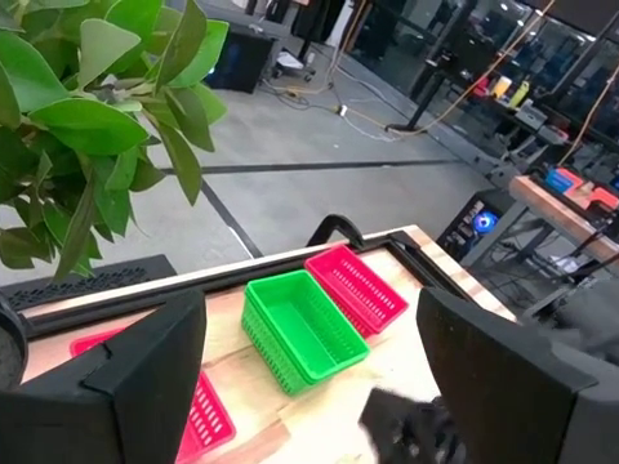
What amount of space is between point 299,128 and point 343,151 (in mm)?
441

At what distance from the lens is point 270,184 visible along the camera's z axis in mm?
2746

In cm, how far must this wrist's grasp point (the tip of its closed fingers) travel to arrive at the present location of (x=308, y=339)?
52.0

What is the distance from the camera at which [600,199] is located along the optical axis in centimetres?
214.5

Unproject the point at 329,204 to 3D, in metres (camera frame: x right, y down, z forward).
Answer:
(0.129, -0.188, 2.888)

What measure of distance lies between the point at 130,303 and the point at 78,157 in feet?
1.31

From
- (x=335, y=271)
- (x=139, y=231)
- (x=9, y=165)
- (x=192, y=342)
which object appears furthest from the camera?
(x=139, y=231)

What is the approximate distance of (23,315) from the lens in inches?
16.76

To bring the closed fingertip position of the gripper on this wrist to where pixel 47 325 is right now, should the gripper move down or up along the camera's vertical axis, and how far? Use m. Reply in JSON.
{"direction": "down", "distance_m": 0.084}

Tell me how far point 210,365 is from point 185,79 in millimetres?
410

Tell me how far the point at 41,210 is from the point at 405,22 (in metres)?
5.72

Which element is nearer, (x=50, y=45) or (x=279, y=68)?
(x=50, y=45)

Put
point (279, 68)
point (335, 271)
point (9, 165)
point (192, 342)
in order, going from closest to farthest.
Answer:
point (192, 342)
point (9, 165)
point (335, 271)
point (279, 68)

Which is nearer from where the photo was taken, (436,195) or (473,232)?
(473,232)

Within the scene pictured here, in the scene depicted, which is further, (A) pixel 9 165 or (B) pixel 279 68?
(B) pixel 279 68

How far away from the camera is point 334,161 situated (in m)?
3.48

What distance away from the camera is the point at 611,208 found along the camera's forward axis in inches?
82.21

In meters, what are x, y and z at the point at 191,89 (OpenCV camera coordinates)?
(-0.052, -0.062, 0.179)

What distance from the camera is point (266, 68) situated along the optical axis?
3793 millimetres

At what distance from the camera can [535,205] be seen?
6.379ft

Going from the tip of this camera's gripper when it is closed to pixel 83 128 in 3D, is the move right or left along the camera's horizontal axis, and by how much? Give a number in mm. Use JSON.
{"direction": "left", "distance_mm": 71}

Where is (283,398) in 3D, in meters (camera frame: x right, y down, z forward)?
(-0.034, 0.210, 0.520)

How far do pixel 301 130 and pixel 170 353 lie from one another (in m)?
3.73

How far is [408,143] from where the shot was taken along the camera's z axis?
4688mm

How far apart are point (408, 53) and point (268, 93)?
6.832 ft

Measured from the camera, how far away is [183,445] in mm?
418

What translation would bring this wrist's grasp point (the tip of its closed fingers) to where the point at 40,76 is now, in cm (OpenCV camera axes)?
(-8.4, -6.8, 1.2)
